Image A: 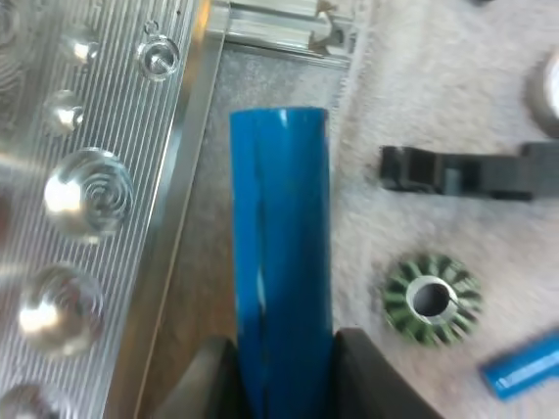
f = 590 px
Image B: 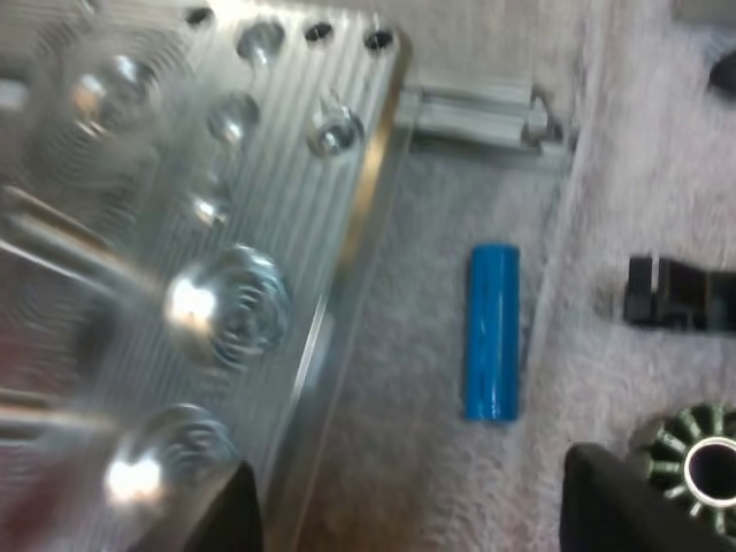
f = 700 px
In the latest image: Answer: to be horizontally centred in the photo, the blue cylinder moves left.
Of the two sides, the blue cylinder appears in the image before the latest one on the right.
